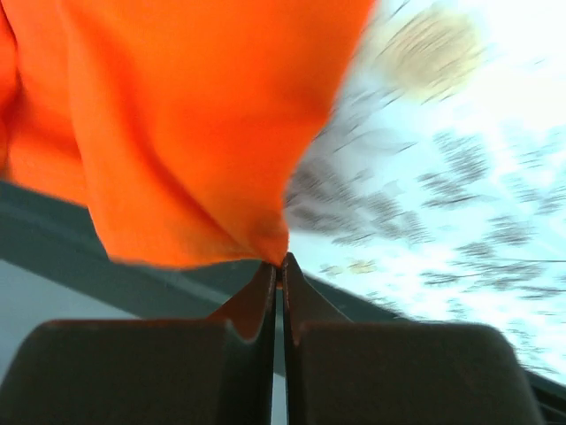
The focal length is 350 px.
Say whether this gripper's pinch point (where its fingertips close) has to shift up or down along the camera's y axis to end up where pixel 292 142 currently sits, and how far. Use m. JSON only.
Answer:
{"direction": "up", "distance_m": 0.047}

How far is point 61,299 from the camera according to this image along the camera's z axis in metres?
0.272

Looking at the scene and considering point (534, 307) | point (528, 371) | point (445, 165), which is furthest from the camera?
point (528, 371)

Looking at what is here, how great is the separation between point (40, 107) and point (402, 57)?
144 millimetres

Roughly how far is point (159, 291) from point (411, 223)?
0.540ft

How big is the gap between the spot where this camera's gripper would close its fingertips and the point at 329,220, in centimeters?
2.8

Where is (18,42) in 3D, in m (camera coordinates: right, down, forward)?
(-0.100, -0.065, 0.129)

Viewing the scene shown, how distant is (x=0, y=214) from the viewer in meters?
0.214

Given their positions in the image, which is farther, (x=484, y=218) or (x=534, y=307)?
(x=534, y=307)

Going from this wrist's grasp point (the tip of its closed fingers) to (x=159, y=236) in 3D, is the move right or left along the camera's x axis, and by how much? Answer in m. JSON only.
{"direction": "left", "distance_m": 0.050}

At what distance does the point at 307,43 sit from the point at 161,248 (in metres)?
0.098

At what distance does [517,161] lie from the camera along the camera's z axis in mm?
118

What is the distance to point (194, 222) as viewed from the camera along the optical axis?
0.459 feet

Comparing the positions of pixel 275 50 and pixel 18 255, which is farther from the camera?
pixel 18 255

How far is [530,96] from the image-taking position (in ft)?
0.341

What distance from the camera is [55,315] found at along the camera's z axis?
0.970 ft

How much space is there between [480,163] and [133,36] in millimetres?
126

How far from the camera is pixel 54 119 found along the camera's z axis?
145mm

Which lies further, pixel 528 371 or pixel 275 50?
pixel 528 371

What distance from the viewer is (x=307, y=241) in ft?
0.545

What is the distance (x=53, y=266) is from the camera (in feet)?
0.785

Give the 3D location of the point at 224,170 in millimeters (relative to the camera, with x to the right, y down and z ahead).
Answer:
(-22, -17, 130)

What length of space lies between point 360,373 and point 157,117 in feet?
0.397

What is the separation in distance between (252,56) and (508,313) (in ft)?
0.536

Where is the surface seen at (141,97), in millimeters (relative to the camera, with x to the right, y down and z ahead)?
(-51, -43, 125)

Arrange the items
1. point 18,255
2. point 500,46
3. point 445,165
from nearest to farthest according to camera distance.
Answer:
1. point 500,46
2. point 445,165
3. point 18,255

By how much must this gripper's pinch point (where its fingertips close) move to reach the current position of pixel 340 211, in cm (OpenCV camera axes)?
(2.6, -2.1, 0.0)
